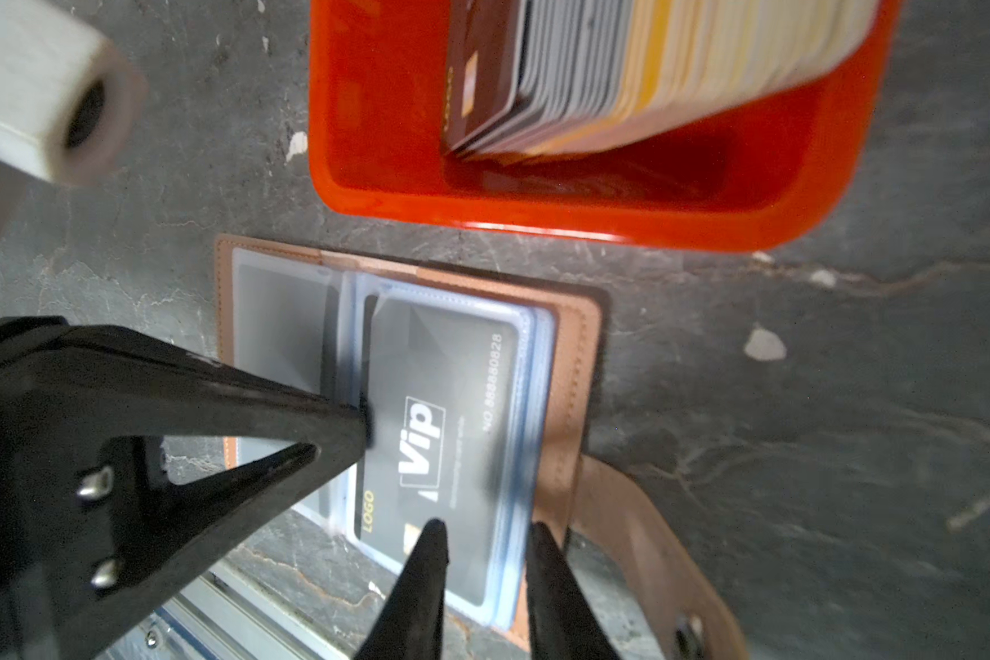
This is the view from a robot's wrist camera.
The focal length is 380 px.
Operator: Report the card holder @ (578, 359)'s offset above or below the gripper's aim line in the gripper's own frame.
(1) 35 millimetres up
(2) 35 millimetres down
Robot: 1
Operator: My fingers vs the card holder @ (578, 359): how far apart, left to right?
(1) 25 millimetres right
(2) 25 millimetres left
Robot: 1
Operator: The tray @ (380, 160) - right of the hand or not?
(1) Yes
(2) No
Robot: 2
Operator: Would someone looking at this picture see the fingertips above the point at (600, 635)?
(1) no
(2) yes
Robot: 2
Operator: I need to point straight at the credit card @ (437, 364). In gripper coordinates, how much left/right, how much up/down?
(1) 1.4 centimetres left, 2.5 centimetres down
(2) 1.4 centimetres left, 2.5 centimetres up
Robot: 2
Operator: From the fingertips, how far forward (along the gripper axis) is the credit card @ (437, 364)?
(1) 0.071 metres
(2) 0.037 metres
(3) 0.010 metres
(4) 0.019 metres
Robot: 2
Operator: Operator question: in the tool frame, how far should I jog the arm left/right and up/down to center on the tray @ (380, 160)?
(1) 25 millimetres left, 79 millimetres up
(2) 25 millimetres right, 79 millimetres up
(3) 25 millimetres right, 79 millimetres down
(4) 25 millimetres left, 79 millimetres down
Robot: 1
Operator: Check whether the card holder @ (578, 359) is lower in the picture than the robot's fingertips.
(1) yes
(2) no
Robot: 2
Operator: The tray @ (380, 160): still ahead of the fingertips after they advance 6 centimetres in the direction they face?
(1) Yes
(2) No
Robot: 2
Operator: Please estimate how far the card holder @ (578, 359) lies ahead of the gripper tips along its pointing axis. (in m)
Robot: 0.023 metres
